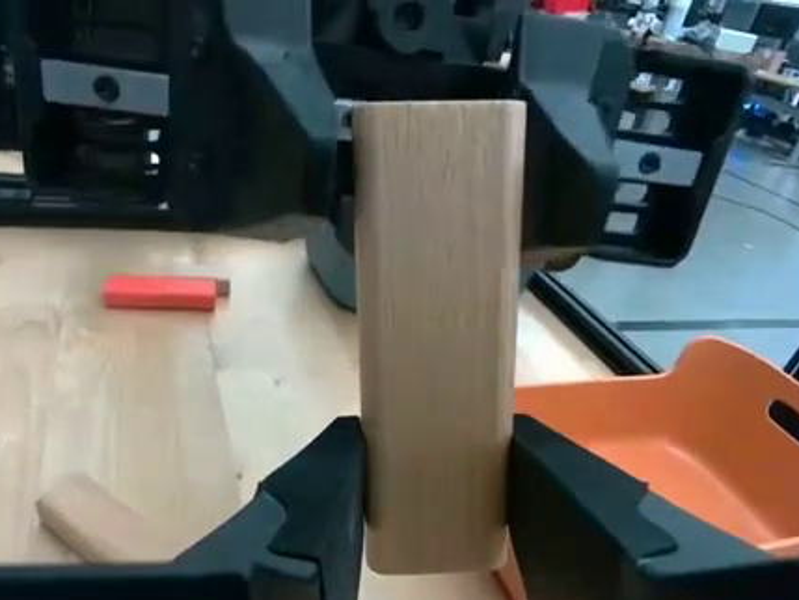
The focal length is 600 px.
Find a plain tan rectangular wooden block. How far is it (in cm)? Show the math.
Position in the image: (438, 150)
Opposite edges: (439, 103), (439, 571)
Apparent size = 571 − 103 = 468 px
Physical size ≈ 7.3 cm
Distance from the camera = focal length × physical size / apparent size = 600 × 7.3 / 468 = 9.4 cm
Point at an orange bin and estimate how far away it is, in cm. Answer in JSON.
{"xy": [745, 450], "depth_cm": 35.7}
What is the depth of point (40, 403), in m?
0.330
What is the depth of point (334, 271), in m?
0.465
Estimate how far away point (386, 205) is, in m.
0.089
